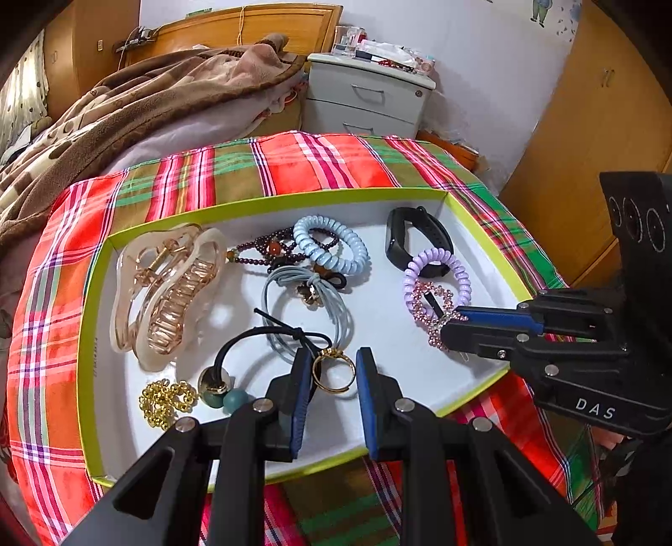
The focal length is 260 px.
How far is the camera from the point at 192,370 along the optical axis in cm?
11.7

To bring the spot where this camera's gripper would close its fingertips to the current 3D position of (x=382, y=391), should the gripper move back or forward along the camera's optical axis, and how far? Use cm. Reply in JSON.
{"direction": "back", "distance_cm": 4.4}

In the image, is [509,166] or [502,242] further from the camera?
[509,166]

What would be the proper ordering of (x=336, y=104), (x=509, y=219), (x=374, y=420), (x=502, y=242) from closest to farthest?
1. (x=374, y=420)
2. (x=502, y=242)
3. (x=509, y=219)
4. (x=336, y=104)

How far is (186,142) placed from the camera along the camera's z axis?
36.8 centimetres

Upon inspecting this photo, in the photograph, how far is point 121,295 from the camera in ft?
0.31

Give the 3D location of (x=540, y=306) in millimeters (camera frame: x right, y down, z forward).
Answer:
(122, 11, 114)

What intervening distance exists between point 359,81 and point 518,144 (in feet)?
2.99

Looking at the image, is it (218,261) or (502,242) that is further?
(502,242)

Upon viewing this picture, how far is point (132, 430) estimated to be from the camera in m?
0.09

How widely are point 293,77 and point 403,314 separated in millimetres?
822

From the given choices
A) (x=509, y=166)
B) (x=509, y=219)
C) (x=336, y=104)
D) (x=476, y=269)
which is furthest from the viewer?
(x=509, y=166)

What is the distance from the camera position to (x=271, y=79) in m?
0.49

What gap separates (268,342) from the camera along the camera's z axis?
13.4 cm

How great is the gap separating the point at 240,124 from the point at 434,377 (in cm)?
61.8

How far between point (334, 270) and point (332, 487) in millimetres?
121

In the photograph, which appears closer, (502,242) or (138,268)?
(138,268)

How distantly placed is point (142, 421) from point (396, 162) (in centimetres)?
33.7

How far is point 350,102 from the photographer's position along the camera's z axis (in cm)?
66.0

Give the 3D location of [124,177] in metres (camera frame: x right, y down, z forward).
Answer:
(-0.230, -0.123, 0.196)

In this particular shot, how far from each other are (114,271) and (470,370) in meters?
0.24

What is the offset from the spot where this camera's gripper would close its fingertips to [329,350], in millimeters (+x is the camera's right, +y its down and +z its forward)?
(-1, -3, 0)

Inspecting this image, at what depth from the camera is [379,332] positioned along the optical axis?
149 millimetres

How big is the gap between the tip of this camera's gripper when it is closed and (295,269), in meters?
0.05

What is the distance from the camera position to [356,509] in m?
0.09

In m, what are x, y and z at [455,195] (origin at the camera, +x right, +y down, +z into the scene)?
(0.143, -0.107, 0.260)

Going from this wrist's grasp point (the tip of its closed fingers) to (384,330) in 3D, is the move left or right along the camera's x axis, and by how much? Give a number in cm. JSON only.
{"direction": "right", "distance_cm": 3.2}
